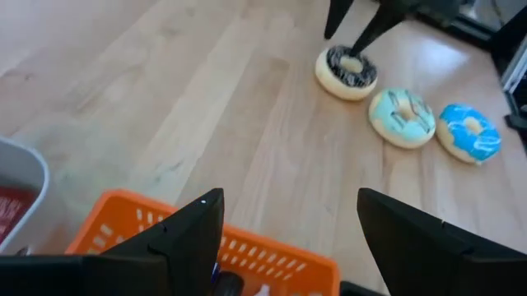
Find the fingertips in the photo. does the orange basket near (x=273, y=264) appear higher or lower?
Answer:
Lower.
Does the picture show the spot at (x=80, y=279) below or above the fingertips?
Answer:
Below.
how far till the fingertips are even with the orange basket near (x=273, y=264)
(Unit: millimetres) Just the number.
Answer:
53
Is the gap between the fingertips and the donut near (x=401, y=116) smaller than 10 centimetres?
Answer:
No.
